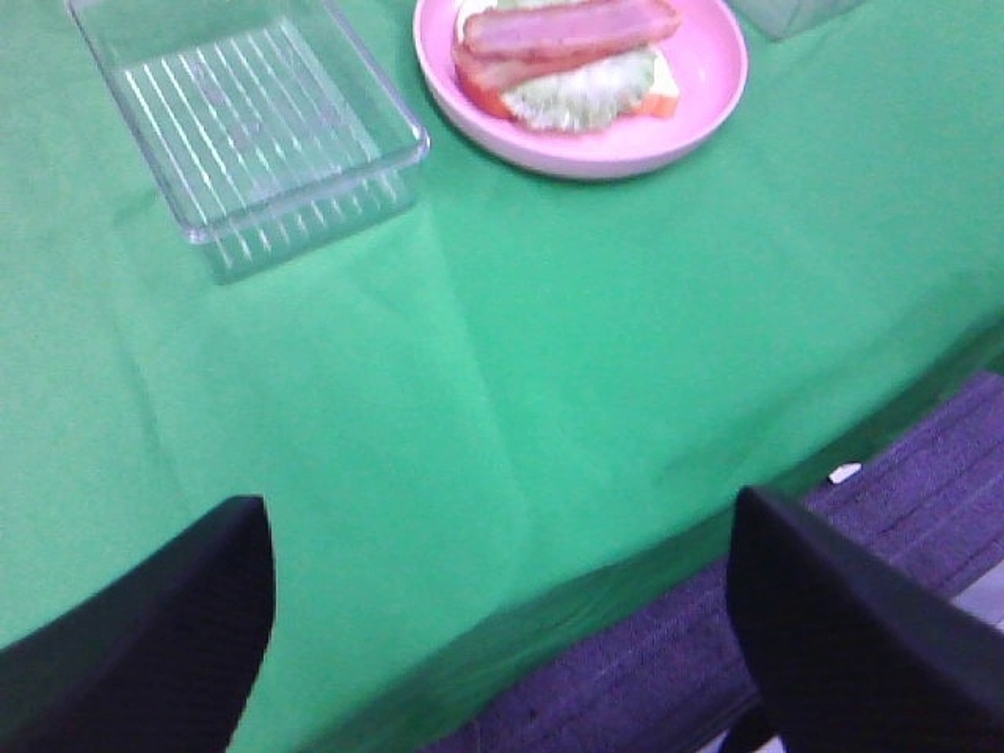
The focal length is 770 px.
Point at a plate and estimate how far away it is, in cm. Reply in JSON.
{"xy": [706, 54], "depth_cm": 51.4}
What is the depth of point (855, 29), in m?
0.57
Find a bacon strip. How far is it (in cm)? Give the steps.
Location: (590, 30)
Edges: (465, 30), (675, 30)
Apparent size = 675 - 465 = 210 px
Real size ≈ 13.3 cm
Depth = focal length * real size / apparent size = 770 * 13.3 / 210 = 48.8 cm
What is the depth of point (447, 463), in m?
0.37
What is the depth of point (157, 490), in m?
0.35
